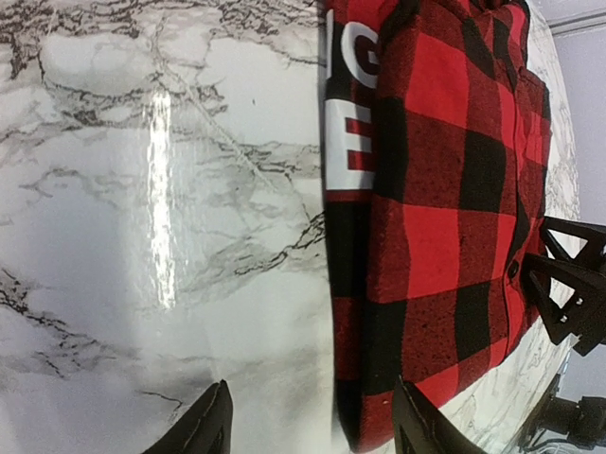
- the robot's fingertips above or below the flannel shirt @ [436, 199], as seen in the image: Below.
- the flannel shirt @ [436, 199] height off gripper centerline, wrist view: 2 inches up.
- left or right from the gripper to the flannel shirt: Right.
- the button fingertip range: 7 inches.
